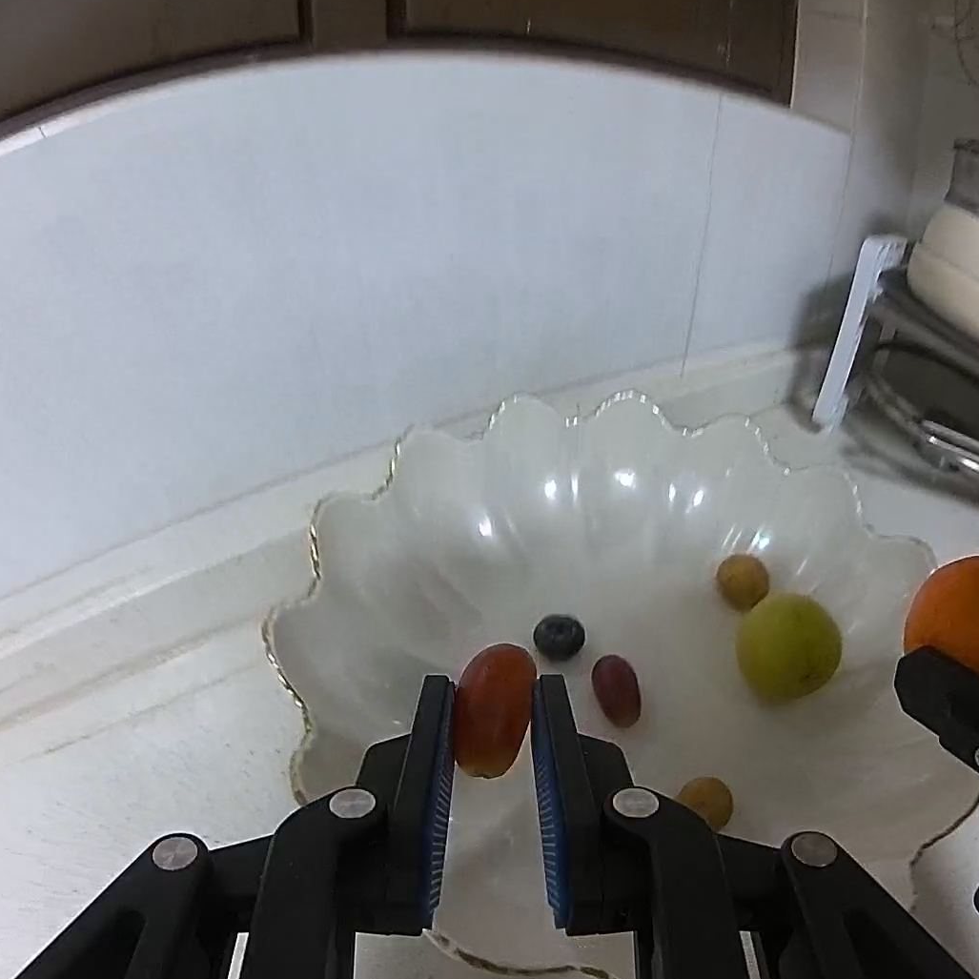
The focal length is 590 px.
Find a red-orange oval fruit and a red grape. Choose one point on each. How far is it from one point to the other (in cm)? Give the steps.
Red-orange oval fruit: pixel (496, 722), depth ~ 11.2 cm
Red grape: pixel (617, 687), depth ~ 23.3 cm
Offset across the image ~ 5.6 cm
Depth offset = 23.3 - 11.2 = 12.1 cm
Total distance = sqrt(offset across the image**2 + depth offset**2) = sqrt(5.6**2 + 12.1**2) = 13.3 cm
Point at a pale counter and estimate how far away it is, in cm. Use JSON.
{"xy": [71, 799], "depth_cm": 19.9}
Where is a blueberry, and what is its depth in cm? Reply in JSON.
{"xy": [559, 634], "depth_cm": 25.3}
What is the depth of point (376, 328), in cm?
24.6
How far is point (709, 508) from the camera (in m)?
0.299
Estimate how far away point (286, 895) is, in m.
0.055
